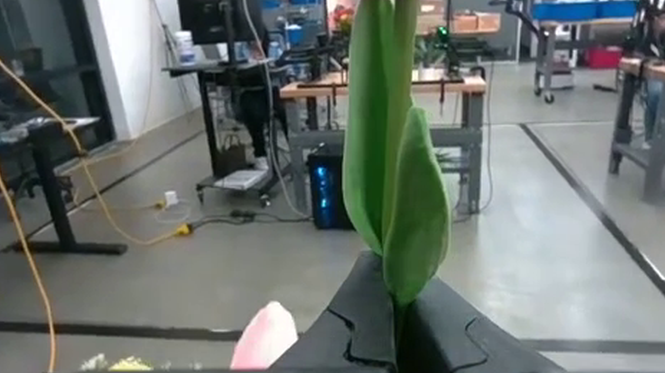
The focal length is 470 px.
3D dist pixel (306, 324) to pixel (497, 337) = 2.1 meters.
measured depth of pixel (10, 326) = 2.2 meters.
camera range to pixel (253, 89) = 3.3 meters.
pixel (10, 326) distance from pixel (323, 231) = 1.7 meters.
distance camera to pixel (55, 58) = 4.8 meters.
pixel (323, 231) depth (from camera) = 2.9 meters.
pixel (306, 324) behind pixel (497, 337) (depth) = 2.0 meters.
